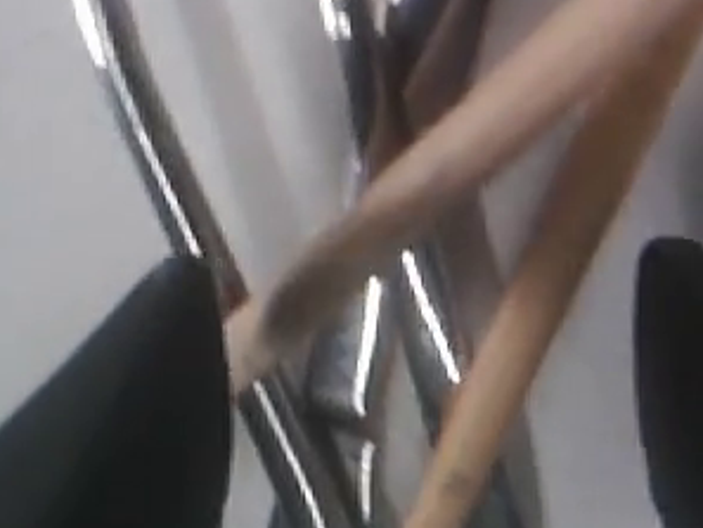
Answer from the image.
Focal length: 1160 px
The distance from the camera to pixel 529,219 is 0.14 m.
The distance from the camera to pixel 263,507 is 0.18 m.
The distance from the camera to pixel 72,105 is 0.15 m.
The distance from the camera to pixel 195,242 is 0.16 m.
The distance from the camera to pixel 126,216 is 0.16 m.
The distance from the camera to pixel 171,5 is 0.14 m.
